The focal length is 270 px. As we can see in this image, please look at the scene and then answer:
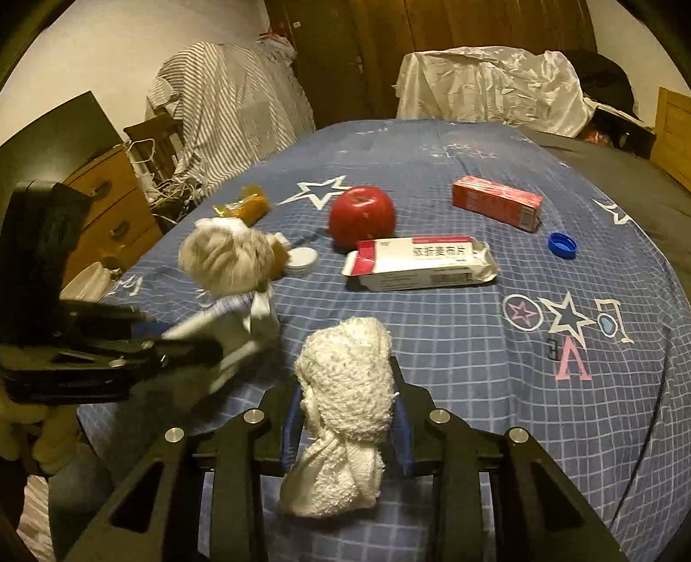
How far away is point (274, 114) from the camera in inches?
58.25

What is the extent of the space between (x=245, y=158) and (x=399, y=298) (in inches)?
53.36

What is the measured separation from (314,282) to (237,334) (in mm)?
117

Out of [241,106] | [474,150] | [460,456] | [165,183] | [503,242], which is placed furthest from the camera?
[241,106]

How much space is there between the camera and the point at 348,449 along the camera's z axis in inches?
3.24

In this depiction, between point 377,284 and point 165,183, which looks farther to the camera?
point 165,183

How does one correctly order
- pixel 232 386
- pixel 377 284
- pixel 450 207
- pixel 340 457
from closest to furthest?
1. pixel 340 457
2. pixel 232 386
3. pixel 377 284
4. pixel 450 207

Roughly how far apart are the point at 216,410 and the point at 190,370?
5.5 centimetres

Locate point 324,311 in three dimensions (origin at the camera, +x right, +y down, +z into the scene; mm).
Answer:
(-17, 25, 224)

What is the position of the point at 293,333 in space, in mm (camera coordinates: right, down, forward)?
(-41, 41, 209)

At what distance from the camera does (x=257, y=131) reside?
1.331 metres

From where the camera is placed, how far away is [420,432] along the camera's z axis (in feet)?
0.231

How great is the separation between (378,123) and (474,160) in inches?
25.89

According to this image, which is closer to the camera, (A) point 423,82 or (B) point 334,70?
(A) point 423,82

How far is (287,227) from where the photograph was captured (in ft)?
1.199

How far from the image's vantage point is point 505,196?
0.967 ft

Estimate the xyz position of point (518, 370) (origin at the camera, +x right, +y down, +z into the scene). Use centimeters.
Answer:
(11.8, 5.9, 14.9)

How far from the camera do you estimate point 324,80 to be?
2.026m

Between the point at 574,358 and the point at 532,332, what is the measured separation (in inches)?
1.70

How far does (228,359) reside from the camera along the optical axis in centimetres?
15.0

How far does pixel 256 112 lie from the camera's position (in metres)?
1.325

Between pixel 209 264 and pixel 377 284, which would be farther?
pixel 377 284

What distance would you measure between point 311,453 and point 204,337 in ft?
0.310
